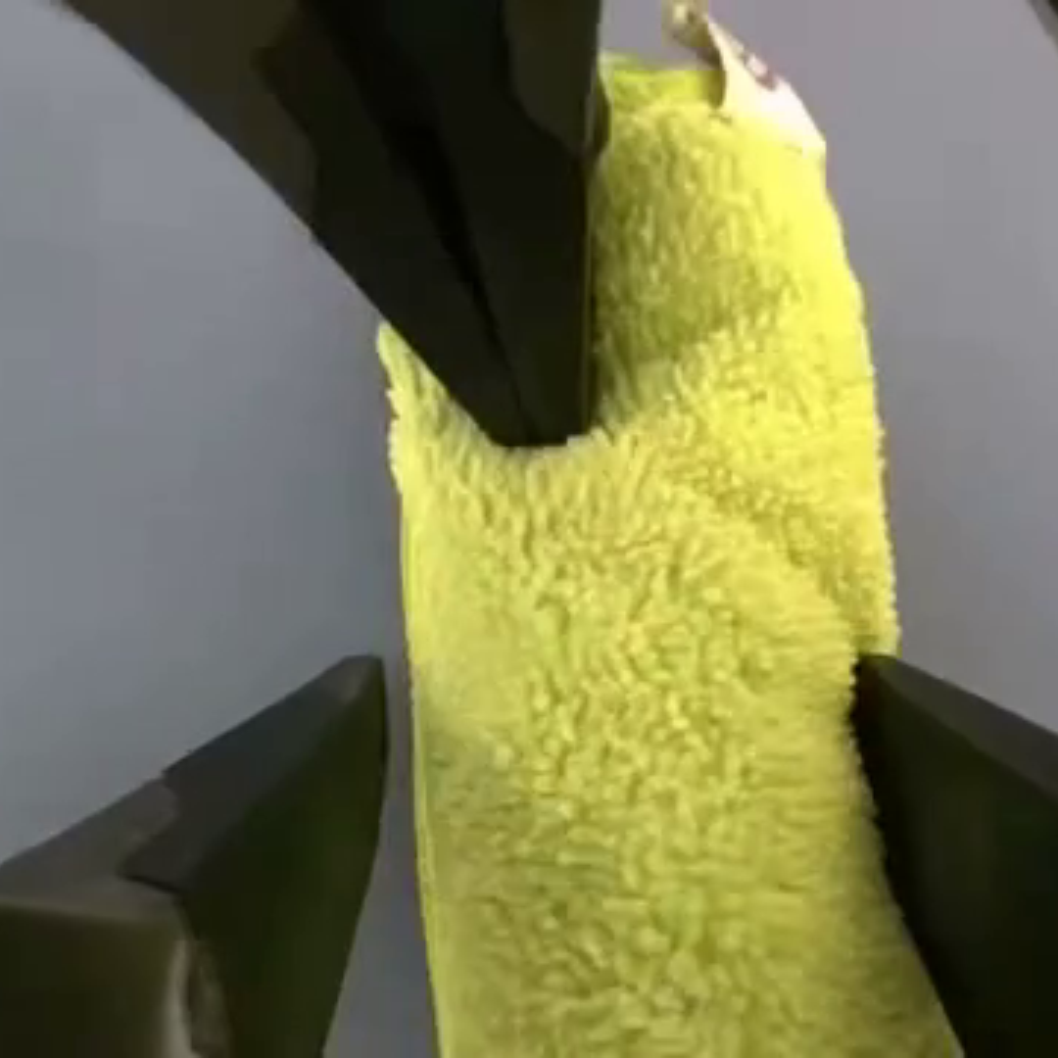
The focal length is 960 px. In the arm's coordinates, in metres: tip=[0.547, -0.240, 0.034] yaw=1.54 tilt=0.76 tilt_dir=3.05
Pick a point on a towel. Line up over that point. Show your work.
Towel: pixel (642, 677)
Spot straight below the gripper: (616, 703)
Error right in the picture ≈ 0.001 m
Error up in the picture ≈ 0.000 m
Picture right, in the arm's axes = (cos(yaw), sin(yaw)) = (cos(1.54), sin(1.54)) = (0.031, 1.000)
Picture up, in the arm's axes = (-sin(yaw), cos(yaw)) = (-1.000, 0.031)
Move = error right * picture right + error up * picture up = 0.001 * (0.031, 1.000) + 0.000 * (-1.000, 0.031) = (0.000, 0.001) m
New position = tip + move = (0.547, -0.240) + (0.000, 0.001) = (0.547, -0.239) m
Distance to move = sqrt(0.000^2 + 0.001^2) = 0.001 m
Lined up to begin with (within 0.02 m)? 0.001 < 0.02, so yes
